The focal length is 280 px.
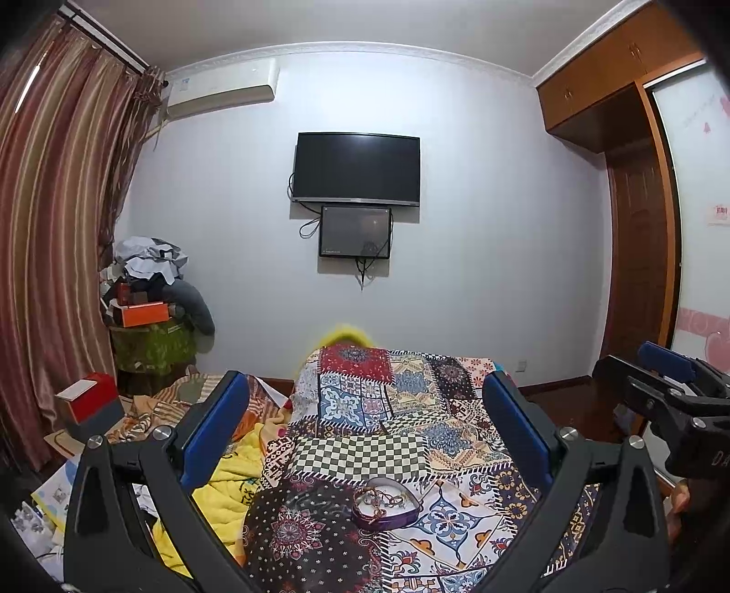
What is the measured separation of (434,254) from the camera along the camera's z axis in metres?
1.646

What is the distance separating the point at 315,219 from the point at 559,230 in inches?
67.57

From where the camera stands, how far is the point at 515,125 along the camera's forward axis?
1.560 m

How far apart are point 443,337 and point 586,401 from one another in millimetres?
1395

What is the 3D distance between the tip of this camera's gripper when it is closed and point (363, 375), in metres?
0.774

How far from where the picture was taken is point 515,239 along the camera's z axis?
1.659m

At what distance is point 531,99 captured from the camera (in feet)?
5.037

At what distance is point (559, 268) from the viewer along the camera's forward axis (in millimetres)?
1702

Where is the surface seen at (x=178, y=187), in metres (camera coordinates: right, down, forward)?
(-1.274, -0.725, 1.493)

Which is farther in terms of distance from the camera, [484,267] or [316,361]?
[484,267]

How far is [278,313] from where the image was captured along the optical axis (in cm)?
164.2

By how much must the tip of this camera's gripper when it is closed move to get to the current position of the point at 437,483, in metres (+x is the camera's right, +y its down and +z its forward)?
(0.122, 0.288, 0.257)

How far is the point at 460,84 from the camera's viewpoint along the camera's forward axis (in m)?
1.503

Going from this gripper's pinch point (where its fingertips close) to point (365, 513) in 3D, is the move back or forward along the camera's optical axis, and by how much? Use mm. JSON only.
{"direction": "forward", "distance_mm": 188}

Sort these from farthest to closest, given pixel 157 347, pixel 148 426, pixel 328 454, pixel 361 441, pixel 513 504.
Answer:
1. pixel 157 347
2. pixel 148 426
3. pixel 361 441
4. pixel 328 454
5. pixel 513 504

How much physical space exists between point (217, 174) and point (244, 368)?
4.223 feet

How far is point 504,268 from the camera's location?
1680 mm

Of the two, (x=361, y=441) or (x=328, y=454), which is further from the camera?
(x=361, y=441)

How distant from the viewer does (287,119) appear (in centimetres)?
148.9

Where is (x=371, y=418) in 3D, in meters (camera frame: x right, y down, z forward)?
(0.015, 0.347, 0.729)

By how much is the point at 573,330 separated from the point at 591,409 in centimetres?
66.8

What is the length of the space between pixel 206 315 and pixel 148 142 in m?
1.474

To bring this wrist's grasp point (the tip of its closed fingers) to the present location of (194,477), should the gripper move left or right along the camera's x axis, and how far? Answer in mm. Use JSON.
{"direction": "left", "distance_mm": 56}

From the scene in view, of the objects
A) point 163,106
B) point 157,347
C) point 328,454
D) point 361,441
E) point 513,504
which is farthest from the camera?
point 163,106

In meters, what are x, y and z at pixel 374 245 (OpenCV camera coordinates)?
(0.046, -0.272, 1.547)

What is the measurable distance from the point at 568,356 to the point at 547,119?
75.06 inches

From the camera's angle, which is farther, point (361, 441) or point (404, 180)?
point (404, 180)
